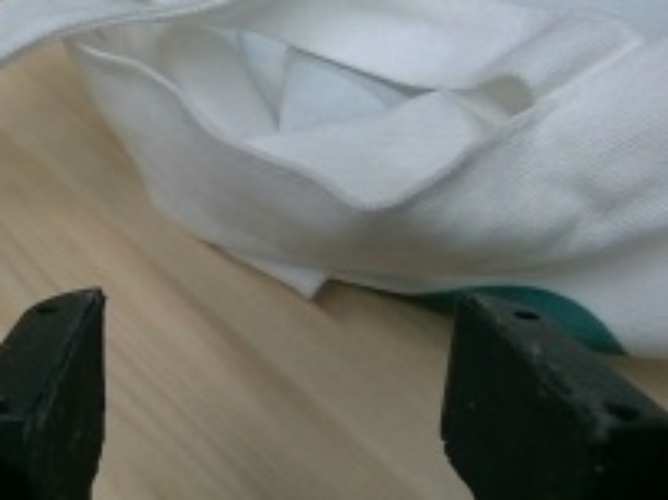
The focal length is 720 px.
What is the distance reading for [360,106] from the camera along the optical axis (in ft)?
0.577

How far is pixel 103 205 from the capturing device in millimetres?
190

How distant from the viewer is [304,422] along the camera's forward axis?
0.524ft

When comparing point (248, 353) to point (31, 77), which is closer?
point (248, 353)

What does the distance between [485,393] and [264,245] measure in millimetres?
77

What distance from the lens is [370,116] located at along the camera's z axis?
0.523ft

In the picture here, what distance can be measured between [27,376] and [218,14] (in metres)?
0.118

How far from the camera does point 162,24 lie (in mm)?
164

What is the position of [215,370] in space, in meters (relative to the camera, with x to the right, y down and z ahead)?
(-0.028, 0.028, 0.166)

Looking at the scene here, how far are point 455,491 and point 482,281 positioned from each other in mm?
44

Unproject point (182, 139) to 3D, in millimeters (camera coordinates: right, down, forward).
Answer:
(-33, -24, 152)

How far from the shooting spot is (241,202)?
0.149 meters

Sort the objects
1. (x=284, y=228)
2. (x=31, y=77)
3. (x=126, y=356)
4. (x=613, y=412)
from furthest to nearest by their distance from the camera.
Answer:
(x=31, y=77) → (x=126, y=356) → (x=284, y=228) → (x=613, y=412)

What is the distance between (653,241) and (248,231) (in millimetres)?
79

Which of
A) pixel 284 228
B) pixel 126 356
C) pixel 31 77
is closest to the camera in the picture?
pixel 284 228

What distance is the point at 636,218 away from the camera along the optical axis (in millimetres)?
144

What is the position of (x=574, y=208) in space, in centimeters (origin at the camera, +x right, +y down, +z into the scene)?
(4.3, -0.7, 14.3)

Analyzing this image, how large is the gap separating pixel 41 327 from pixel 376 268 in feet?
0.266

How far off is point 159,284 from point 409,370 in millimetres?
65

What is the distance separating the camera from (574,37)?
14.9cm

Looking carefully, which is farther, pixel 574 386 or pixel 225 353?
pixel 225 353

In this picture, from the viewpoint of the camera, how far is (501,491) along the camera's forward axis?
8.9 cm

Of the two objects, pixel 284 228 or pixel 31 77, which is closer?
pixel 284 228
